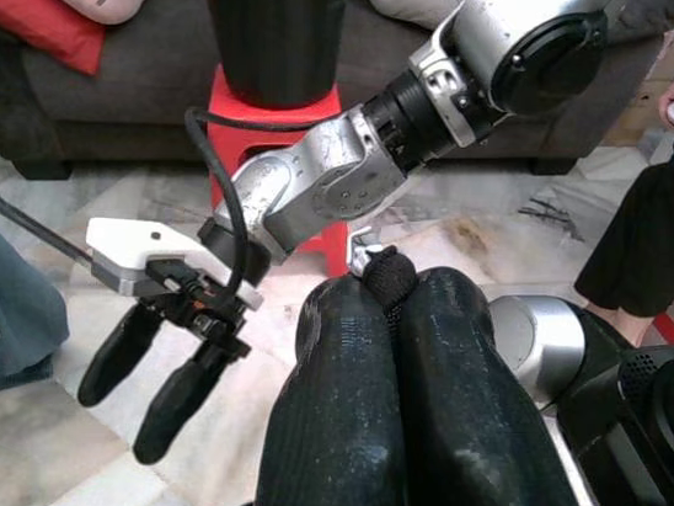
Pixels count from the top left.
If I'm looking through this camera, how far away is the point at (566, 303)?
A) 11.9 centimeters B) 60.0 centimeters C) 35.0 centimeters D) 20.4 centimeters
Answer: C
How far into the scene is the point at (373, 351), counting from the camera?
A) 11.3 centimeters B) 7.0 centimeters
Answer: B
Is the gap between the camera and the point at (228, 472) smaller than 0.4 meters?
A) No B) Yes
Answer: A
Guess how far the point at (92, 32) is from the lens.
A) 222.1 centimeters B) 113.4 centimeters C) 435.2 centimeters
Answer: B
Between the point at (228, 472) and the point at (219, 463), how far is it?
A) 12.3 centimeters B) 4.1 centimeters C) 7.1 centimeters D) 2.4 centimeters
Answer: D
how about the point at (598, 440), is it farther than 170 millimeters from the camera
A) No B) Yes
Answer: B
